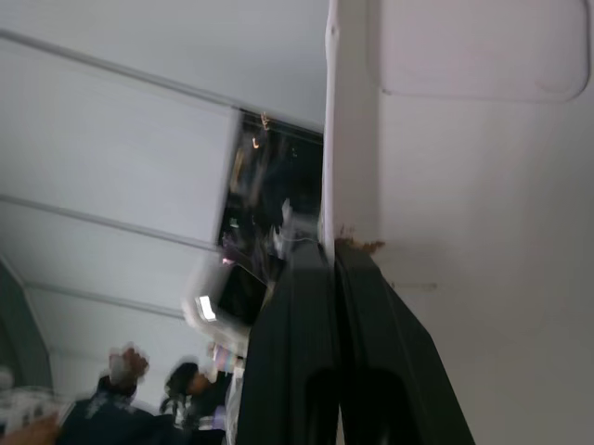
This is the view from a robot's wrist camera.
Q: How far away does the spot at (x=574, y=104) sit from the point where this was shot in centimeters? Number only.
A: 13
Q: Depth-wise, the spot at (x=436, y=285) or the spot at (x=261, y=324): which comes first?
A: spot at (x=261, y=324)
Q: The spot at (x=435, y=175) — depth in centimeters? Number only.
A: 12
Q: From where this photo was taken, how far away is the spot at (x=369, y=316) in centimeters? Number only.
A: 7
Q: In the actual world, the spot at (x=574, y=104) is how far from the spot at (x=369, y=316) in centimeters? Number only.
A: 13
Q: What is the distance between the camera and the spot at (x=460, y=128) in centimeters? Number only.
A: 13
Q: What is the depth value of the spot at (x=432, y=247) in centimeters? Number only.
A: 12
